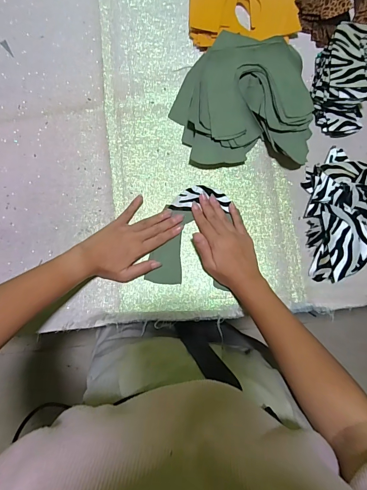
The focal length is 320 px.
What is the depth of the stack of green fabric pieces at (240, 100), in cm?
50.3
